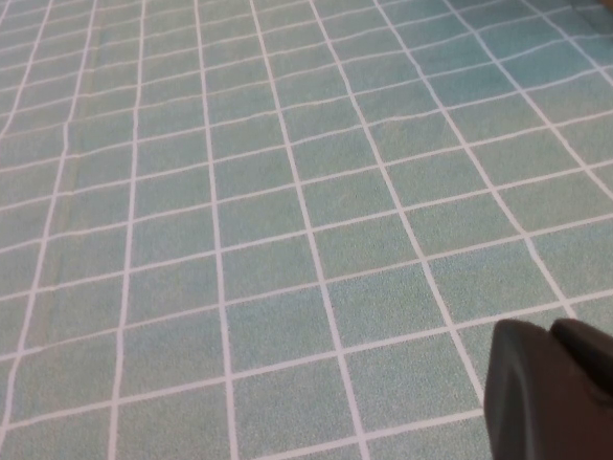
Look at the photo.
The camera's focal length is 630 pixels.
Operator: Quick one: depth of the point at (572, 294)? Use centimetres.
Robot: About 27.0 cm
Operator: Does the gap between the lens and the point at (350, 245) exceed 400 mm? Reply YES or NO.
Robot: NO
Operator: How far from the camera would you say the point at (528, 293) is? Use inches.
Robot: About 10.8 in
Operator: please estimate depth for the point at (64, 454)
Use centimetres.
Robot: About 25.7 cm
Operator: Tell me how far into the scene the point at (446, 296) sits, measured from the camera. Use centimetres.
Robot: About 28.2 cm
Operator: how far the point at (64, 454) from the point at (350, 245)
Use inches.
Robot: About 6.2 in
